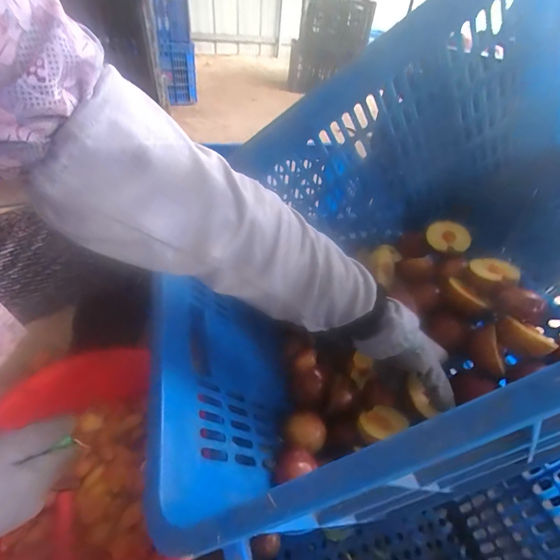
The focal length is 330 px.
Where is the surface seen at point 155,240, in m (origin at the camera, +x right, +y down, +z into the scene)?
(-0.080, -0.025, 0.210)

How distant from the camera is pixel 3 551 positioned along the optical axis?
1.170ft

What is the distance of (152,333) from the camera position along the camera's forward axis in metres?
0.292

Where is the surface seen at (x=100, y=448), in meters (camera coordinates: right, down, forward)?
(-0.238, 0.223, 0.436)

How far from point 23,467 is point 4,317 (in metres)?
0.209

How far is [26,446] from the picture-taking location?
0.238 metres

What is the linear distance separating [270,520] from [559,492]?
1.303 ft

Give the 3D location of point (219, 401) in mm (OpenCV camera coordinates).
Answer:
(-57, 116, 313)

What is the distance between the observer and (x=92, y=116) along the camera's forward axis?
6.50 inches

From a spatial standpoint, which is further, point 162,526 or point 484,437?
point 162,526

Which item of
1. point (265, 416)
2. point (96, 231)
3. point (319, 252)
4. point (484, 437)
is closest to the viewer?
point (484, 437)

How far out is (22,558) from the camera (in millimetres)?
355

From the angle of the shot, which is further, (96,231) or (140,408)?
(140,408)

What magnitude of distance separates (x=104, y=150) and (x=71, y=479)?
43.5cm

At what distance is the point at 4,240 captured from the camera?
37.5cm

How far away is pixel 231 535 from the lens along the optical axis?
6.91 inches

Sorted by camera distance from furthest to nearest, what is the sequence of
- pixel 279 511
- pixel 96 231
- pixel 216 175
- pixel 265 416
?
pixel 265 416 > pixel 216 175 > pixel 96 231 > pixel 279 511

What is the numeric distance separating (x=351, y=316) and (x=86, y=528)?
0.395 m

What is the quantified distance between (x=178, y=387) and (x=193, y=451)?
5.2 centimetres

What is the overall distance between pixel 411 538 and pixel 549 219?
1.707ft

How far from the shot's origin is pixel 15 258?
37.4 cm

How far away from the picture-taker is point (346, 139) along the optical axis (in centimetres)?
42.6

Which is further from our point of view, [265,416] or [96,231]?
[265,416]
